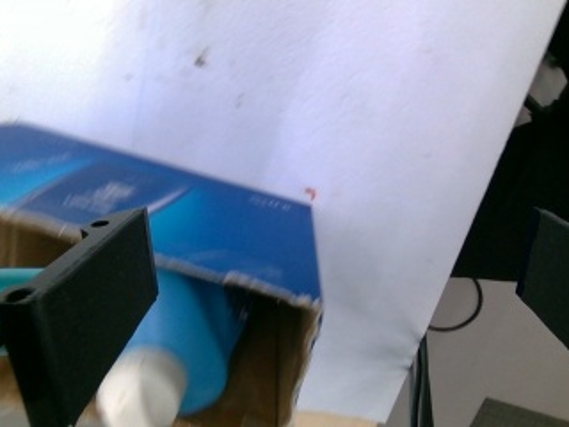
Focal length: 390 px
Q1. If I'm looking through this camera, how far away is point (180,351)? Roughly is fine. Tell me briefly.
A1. By my estimate, point (180,351) is 177 millimeters from the camera.

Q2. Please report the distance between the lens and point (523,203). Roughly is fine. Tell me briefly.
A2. Point (523,203) sits 458 millimeters from the camera.

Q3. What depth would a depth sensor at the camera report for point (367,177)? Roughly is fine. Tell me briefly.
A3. From the lens, point (367,177) is about 323 millimeters away.

